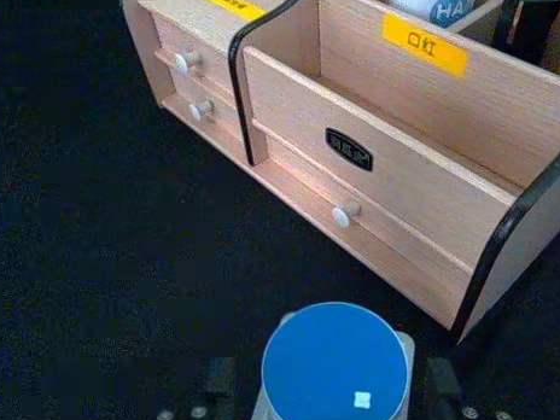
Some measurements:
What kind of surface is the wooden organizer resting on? It is resting on a plain, very dark surface.
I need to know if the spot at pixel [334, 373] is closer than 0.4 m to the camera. Yes.
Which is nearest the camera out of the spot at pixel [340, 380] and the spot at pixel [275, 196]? The spot at pixel [340, 380].
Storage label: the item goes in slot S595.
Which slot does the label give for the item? Slot S595
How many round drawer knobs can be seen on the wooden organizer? Three
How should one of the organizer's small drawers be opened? Grip its round knob gently and pull it straight out while keeping the organizer steady.
